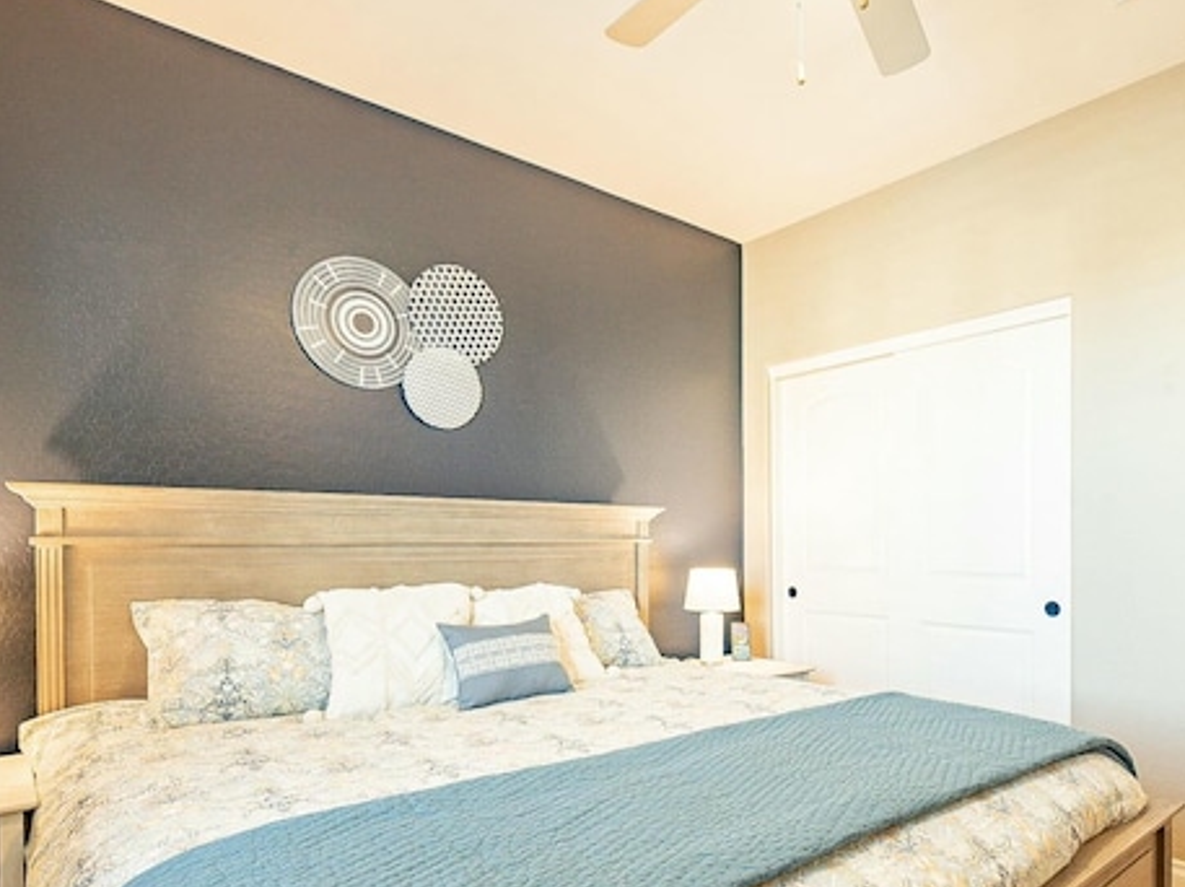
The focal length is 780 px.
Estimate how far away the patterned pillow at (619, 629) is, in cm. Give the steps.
Edge pixels: (597, 591), (635, 668)
Physical size ≈ 33.8 cm
Apparent size = sqrt((635 - 597)^2 + (668 - 591)^2) = 86 px
Depth = focal length * physical size / apparent size = 780 * 33.8 / 86 = 306.6 cm
